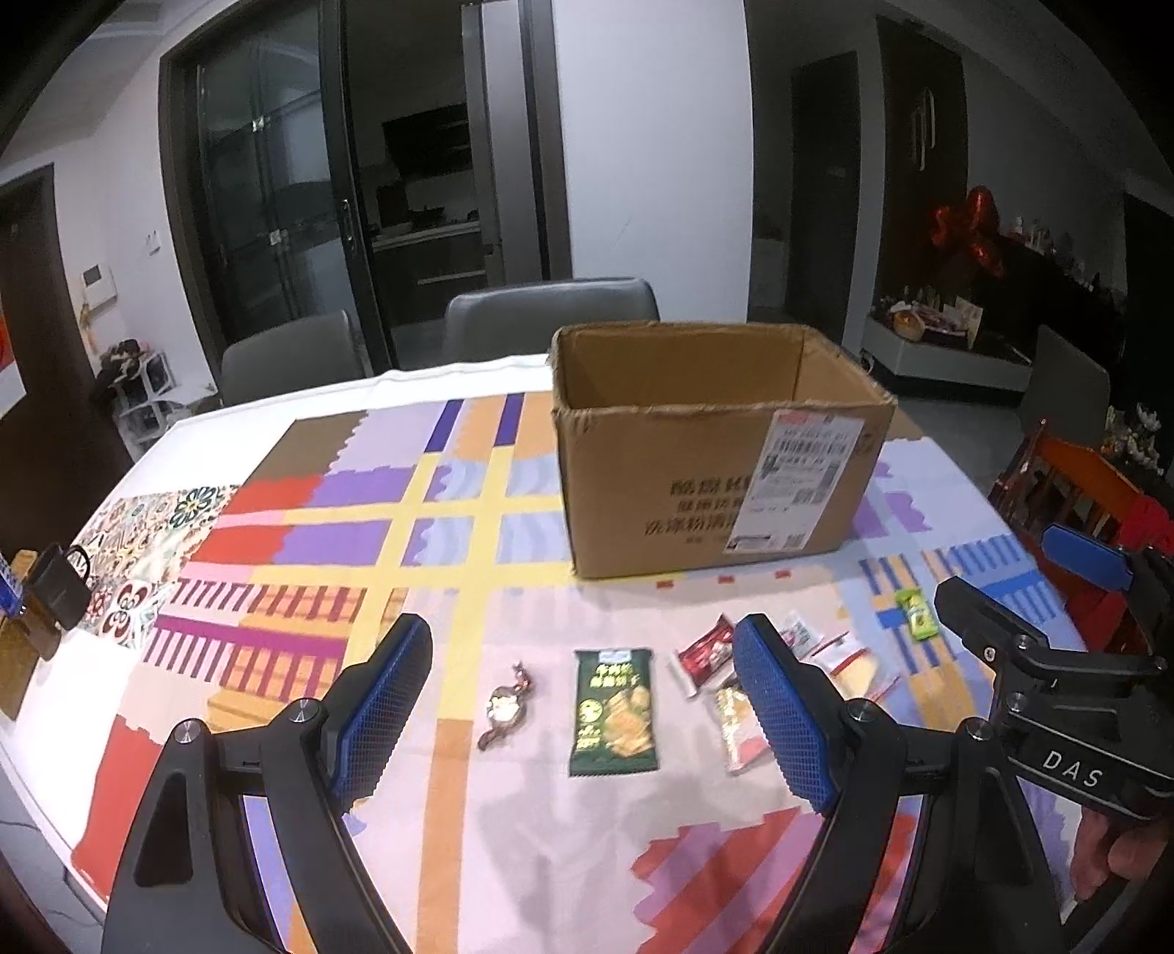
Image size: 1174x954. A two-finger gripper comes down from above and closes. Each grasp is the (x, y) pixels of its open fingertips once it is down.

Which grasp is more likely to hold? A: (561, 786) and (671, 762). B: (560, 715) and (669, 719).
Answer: B

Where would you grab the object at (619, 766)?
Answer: [[560, 712], [666, 709]]

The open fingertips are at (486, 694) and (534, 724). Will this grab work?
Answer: Yes

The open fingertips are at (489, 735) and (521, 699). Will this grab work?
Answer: No

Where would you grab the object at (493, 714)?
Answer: [[480, 700], [536, 724]]

